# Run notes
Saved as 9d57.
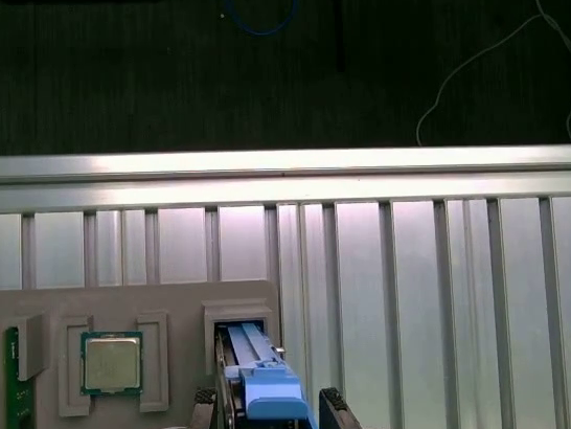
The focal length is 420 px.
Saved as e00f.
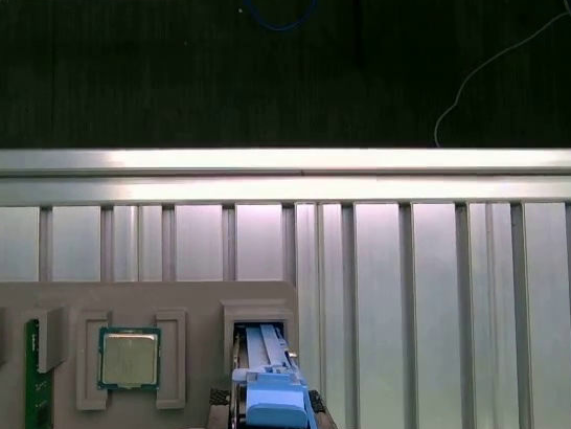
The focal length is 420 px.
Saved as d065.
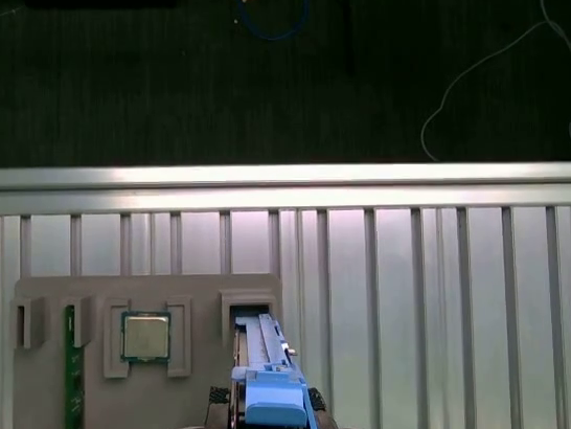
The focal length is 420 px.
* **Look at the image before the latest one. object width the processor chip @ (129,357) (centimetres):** 4
